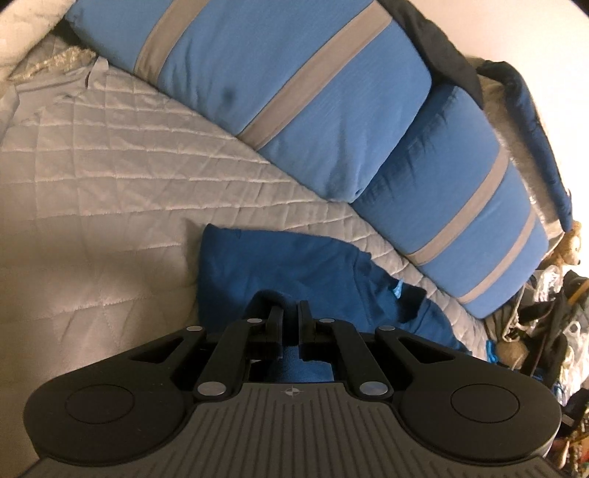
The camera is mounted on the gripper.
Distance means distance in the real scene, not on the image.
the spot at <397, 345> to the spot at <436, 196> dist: 42.4 centimeters
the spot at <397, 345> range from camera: 7.9 centimeters
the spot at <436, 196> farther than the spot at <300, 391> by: 36.6 centimeters
